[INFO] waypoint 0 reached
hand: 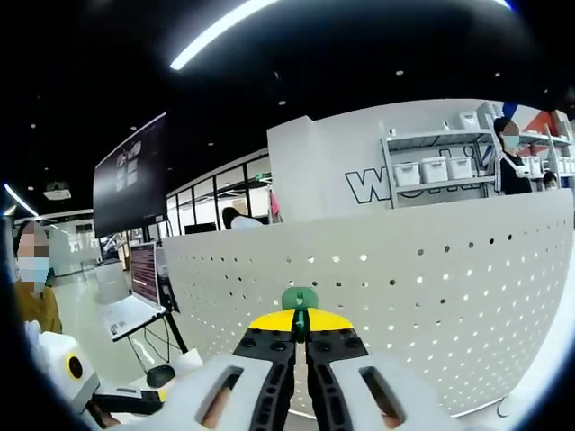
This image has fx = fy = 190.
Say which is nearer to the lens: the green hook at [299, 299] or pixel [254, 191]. The green hook at [299, 299]
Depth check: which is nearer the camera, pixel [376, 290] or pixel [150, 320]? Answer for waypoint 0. Pixel [376, 290]
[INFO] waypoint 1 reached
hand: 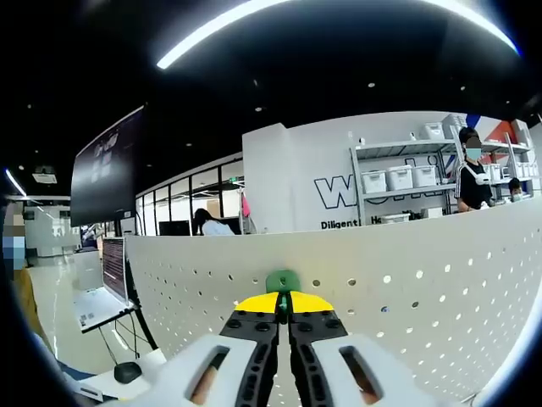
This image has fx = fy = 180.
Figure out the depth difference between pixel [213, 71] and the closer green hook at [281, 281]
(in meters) Approximately 1.53 metres
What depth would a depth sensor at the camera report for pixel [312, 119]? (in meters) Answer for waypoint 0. Approximately 2.67 metres
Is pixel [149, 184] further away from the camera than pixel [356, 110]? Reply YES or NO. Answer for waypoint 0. NO
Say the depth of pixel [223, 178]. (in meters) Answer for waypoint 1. Approximately 3.73 metres
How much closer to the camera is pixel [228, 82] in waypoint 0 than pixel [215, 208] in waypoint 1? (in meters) 1.88 metres
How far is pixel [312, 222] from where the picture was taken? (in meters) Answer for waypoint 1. Approximately 2.62 metres
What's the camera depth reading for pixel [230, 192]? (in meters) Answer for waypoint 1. Approximately 3.67 metres
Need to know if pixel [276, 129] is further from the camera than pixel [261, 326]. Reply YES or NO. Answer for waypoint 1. YES
